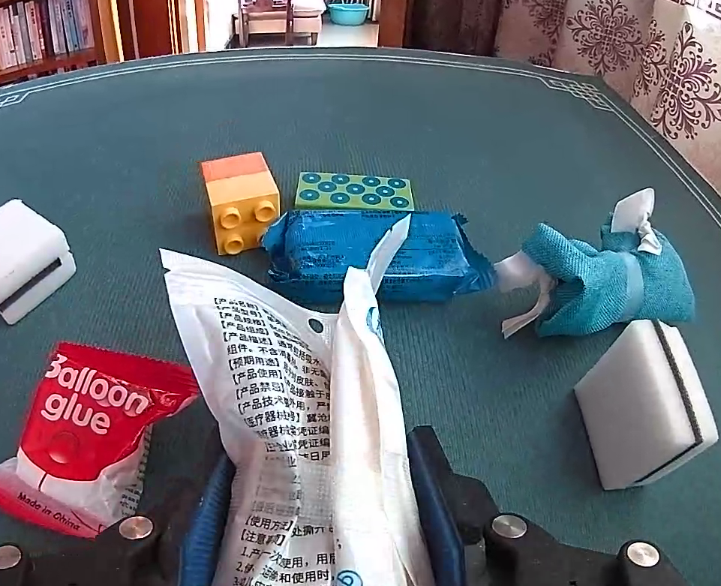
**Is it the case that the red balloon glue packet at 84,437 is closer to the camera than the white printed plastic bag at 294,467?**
no

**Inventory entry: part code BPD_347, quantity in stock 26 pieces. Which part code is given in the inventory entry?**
BPD_347

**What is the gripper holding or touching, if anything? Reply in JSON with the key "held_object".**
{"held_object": "white packet with Chinese text"}

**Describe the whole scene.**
Several small items are spread over a dark green table, including a red packet, a blue packet, toy blocks, a bundled teal cloth and two white blocks with a dark stripe. A gripper at the bottom of the view has a white printed packet between its jaws. Behind the table there are books on shelves, a patterned curtain and a doorway to another room.

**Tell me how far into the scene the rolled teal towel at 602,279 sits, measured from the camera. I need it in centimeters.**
16.9

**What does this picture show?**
It shows a gripper with a white printed packet between its jaws, above a dark green table with several small packets, blocks and other items on it.

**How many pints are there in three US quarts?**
There are six pints in three US quarts.

